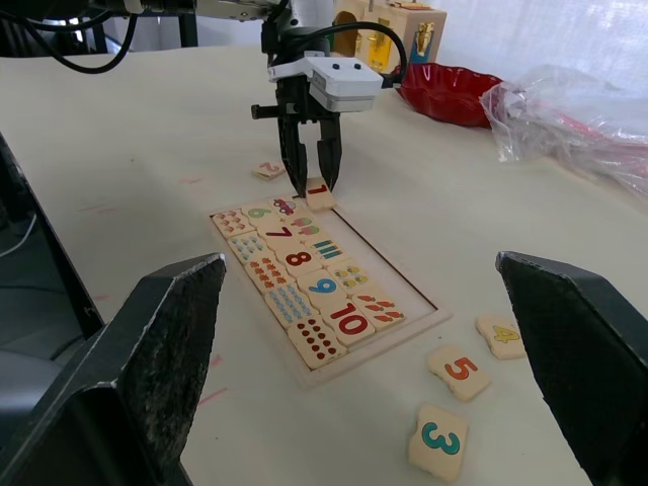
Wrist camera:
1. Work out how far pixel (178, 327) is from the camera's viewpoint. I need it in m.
0.073 m
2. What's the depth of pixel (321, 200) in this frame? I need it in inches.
15.4 in
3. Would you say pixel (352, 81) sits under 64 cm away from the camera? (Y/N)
Y
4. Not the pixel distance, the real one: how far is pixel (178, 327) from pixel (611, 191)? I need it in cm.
57.7 cm
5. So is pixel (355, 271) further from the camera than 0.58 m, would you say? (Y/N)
N
